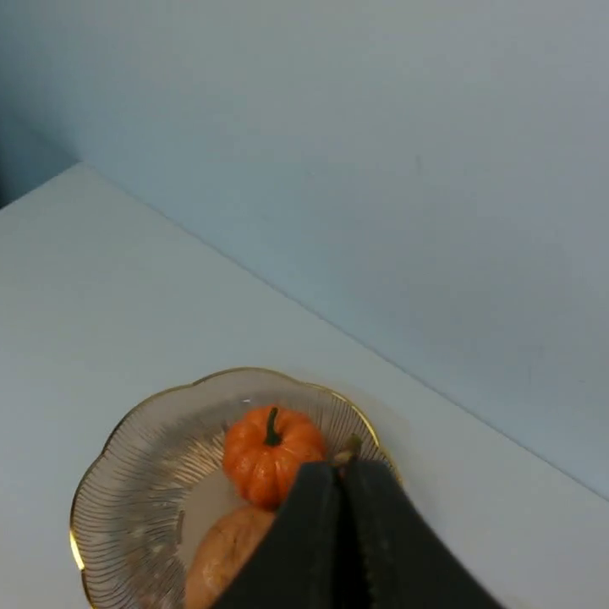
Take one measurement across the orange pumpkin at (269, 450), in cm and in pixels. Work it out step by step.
Real size ≈ 7.9 cm
Edges: (235, 487), (304, 414)
Size in the image = √((304 - 235)² + (487 - 414)²) = 100 px
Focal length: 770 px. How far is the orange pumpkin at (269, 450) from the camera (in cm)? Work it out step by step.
Distance from the camera = focal length × real size / size in the image = 770 × 7.9 / 100 = 60.8 cm
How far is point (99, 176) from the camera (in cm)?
96.0
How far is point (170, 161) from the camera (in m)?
0.790
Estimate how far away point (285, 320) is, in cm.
77.9
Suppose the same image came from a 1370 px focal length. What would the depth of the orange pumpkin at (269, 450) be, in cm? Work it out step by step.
Distance from the camera = focal length × real size / size in the image = 1370 × 7.9 / 100 = 108.2 cm
